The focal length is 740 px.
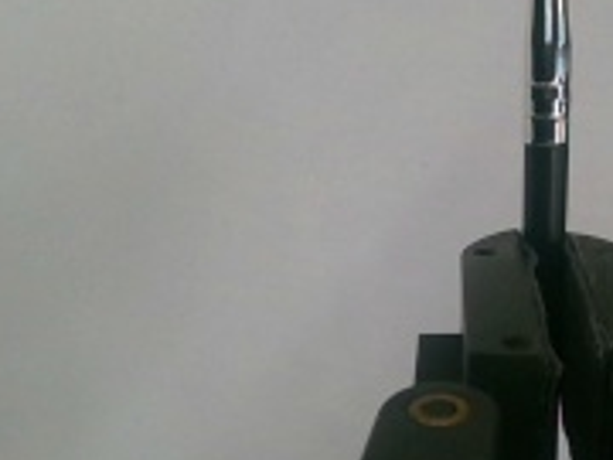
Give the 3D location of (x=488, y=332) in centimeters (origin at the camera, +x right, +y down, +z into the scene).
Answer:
(2.1, 1.2, 8.2)

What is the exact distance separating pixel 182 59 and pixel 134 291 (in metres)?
0.066

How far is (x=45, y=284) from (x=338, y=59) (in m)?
0.102

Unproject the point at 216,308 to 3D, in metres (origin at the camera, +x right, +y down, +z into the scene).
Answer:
(-0.022, 0.020, 0.194)

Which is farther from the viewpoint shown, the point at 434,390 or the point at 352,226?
the point at 352,226

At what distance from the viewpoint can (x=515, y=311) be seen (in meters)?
0.087

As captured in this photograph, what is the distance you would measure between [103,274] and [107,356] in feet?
0.065

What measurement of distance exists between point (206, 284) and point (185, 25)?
0.242ft

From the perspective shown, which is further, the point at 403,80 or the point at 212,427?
the point at 403,80

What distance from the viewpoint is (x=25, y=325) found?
0.184 metres

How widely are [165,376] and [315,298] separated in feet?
0.138

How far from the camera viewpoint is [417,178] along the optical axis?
0.720 ft

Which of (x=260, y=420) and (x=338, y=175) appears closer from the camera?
(x=260, y=420)

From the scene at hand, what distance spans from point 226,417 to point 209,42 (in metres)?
0.103

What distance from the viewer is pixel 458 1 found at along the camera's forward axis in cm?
24.6

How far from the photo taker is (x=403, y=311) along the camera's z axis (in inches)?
8.05

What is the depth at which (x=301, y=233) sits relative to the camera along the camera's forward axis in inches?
8.10

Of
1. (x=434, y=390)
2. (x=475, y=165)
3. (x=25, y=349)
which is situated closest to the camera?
(x=434, y=390)

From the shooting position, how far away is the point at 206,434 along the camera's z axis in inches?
7.23

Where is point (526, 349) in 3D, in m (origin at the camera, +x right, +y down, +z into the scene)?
(0.025, 0.013, 0.080)

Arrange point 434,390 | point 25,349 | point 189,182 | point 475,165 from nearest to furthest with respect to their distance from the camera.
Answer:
point 434,390 → point 25,349 → point 189,182 → point 475,165

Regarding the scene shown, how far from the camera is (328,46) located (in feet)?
0.748

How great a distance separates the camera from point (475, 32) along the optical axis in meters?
0.243
